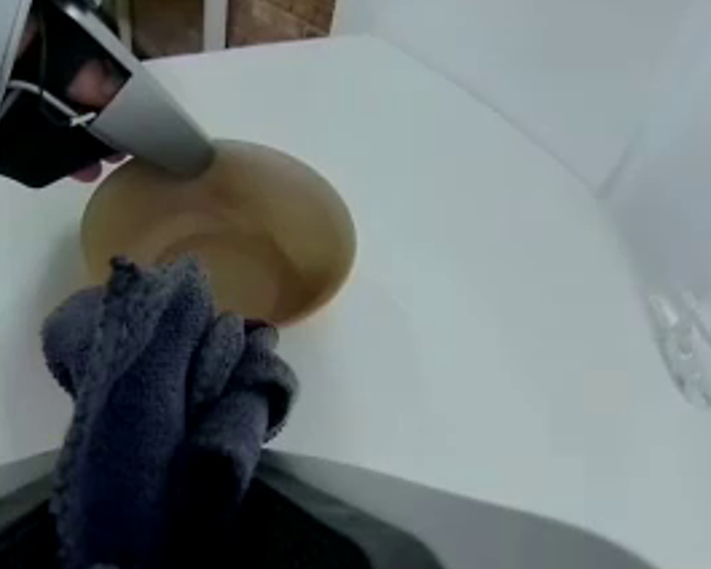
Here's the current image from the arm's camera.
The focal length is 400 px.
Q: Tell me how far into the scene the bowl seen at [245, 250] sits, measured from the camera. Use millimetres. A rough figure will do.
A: 196
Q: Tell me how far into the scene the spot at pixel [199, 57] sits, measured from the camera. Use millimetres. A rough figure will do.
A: 342
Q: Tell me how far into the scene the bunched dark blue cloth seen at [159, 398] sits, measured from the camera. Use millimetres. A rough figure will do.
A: 77
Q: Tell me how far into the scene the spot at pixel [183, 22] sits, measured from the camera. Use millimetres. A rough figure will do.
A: 1185
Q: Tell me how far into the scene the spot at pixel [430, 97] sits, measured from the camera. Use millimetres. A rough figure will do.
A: 394
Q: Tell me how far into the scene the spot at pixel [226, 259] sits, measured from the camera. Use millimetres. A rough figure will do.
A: 191
